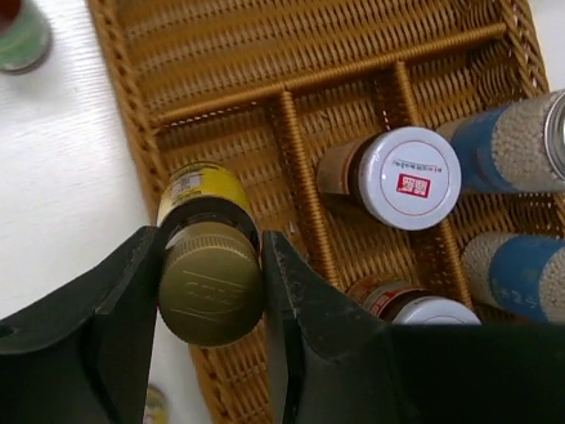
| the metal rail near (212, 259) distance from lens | Not in this picture |
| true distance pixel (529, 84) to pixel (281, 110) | 7.1 inches |
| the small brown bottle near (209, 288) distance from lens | 5.4 inches |
